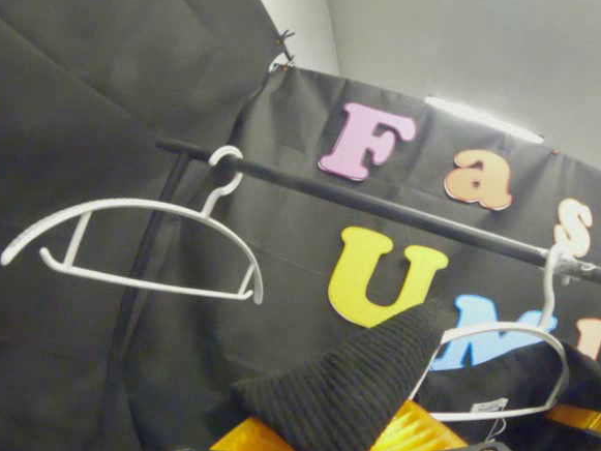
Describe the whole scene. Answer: Two white hangers hang from a dark rail in front of a black fabric backdrop decorated with colorful letters. Black cloth and orange parts are at the bottom of the view. A bright strip of light shows near the top.
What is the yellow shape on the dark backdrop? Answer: A letter U
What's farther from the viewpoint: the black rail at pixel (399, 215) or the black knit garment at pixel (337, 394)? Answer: the black rail
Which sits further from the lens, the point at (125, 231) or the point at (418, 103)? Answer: the point at (418, 103)
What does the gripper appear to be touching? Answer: The orange gripper parts appear to be touching a black ribbed piece of cloth.
